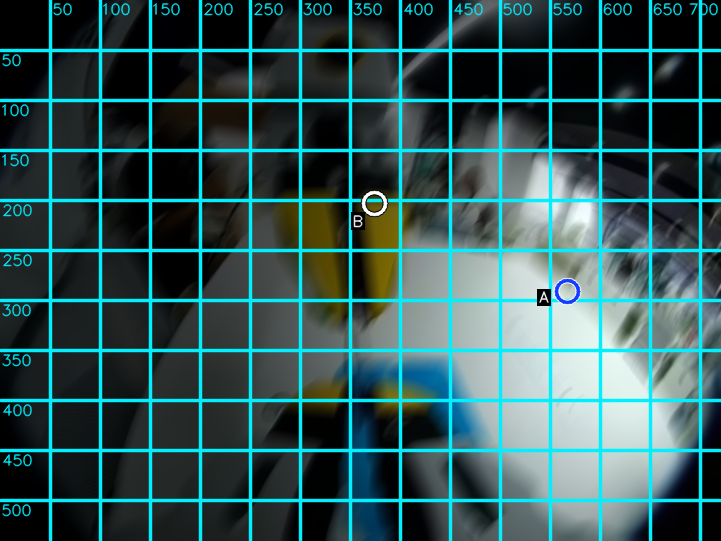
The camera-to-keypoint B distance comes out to 88mm.
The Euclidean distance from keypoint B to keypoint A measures 1026mm.
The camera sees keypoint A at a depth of 696mm.
